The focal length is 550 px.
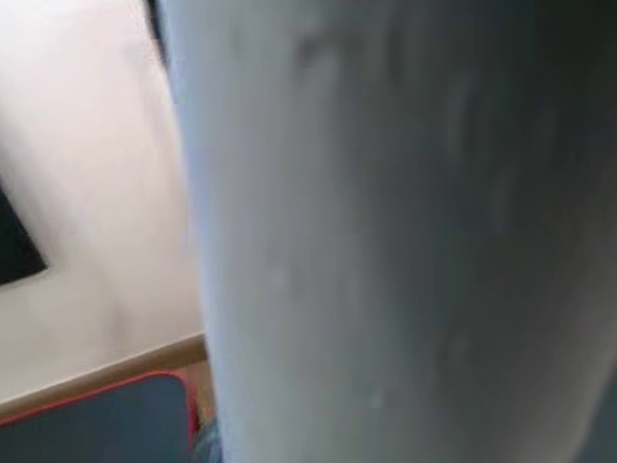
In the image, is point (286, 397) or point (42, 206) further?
point (42, 206)

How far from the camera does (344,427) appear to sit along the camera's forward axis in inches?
3.20

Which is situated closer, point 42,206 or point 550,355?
point 550,355

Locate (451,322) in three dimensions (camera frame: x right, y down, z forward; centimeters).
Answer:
(1.8, 1.2, 7.3)

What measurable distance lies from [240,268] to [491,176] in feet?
0.118

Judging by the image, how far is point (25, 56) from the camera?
2.115 feet

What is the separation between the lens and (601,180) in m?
0.066

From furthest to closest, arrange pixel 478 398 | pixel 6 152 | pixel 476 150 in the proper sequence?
1. pixel 6 152
2. pixel 478 398
3. pixel 476 150

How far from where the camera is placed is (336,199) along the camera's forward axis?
0.215 ft

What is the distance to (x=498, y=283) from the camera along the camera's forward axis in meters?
0.071

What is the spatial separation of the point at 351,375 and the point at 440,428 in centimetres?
1.6

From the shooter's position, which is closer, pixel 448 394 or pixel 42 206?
pixel 448 394

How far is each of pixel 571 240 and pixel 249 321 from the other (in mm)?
45

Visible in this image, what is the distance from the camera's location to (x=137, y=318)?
37.06 inches

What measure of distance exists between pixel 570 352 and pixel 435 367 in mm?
22

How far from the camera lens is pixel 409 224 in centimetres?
6.5

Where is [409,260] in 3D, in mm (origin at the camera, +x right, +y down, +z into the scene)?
(12, 3, 68)

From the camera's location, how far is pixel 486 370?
0.258 feet

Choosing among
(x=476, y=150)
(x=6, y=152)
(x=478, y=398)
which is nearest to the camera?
(x=476, y=150)

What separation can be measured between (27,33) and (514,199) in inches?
28.06

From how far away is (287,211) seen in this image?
0.069 metres

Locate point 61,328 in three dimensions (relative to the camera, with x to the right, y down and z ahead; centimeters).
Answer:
(-41.5, 16.2, 90.4)

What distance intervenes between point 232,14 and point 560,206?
1.73 inches
